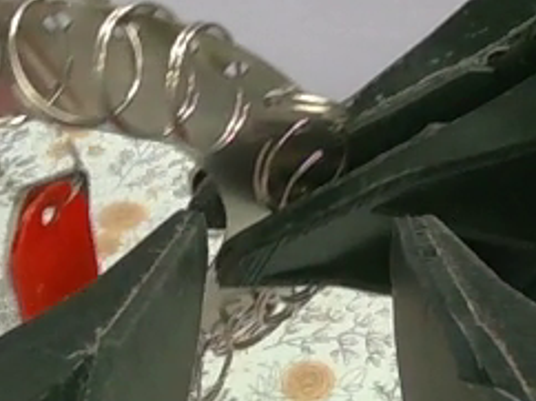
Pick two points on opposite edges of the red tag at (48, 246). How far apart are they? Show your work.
Actual size: about 1.5 cm
Edges: (8, 253), (94, 240)
Size in pixels = sqrt((94 - 8)^2 + (253 - 240)^2) = 87 px
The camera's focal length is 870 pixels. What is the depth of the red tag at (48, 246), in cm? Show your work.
Depth = focal length * actual size / size in pixels = 870 * 1.5 / 87 = 15.0 cm
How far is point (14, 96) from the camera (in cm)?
13.6
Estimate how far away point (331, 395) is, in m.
0.622
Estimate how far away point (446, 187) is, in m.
0.184
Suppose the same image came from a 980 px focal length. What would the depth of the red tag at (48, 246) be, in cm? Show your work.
Depth = focal length * actual size / size in pixels = 980 * 1.5 / 87 = 16.9 cm
